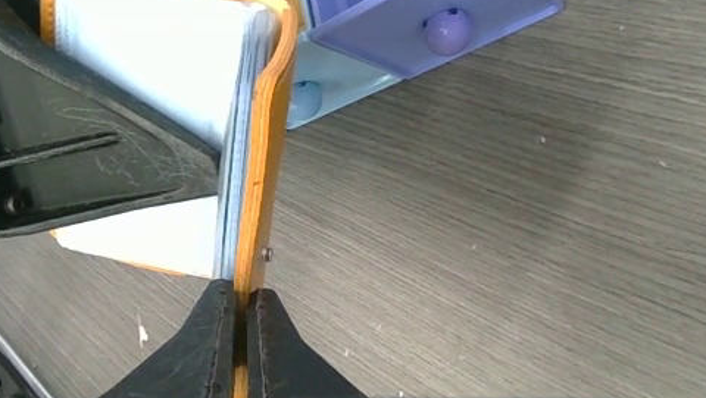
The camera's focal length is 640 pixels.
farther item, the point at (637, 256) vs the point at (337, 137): The point at (337, 137).
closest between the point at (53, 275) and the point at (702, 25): The point at (702, 25).
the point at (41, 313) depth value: 49cm.
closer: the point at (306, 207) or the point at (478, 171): The point at (478, 171).
